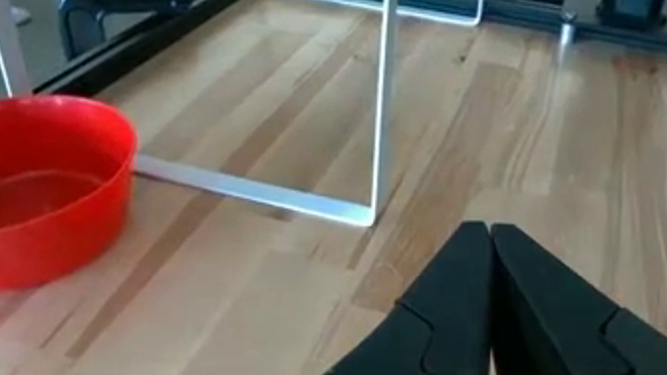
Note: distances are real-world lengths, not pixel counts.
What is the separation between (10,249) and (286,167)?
15.9 centimetres

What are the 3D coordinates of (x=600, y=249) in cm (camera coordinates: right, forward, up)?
(15.0, 34.6, -3.5)

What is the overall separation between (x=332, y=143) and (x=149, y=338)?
179mm

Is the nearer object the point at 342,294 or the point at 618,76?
the point at 342,294

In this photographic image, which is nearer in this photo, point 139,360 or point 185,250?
point 139,360

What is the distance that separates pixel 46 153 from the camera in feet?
1.326

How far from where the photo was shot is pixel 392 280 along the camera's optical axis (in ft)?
1.095

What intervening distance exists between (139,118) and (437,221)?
8.93 inches

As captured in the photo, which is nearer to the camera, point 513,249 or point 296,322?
point 513,249

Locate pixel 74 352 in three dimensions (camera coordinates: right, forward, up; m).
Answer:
(-0.111, 0.307, -0.071)

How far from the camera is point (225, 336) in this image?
310 millimetres

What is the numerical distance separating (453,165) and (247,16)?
0.292 meters

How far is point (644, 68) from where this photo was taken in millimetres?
526

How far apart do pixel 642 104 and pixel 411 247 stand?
0.255m

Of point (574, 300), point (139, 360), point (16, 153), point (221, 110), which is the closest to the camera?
point (574, 300)

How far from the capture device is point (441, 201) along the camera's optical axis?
385 mm

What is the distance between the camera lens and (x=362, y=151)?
0.431m

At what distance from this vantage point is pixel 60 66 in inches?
19.38

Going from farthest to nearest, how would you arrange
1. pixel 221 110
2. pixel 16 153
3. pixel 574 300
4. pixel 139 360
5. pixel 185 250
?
pixel 221 110
pixel 16 153
pixel 185 250
pixel 139 360
pixel 574 300

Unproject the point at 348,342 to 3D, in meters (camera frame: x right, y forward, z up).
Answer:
(0.008, 0.303, -0.071)

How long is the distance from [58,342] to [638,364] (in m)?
0.298

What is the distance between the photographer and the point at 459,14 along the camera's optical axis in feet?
2.026

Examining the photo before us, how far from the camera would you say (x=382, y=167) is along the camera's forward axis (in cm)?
34.9
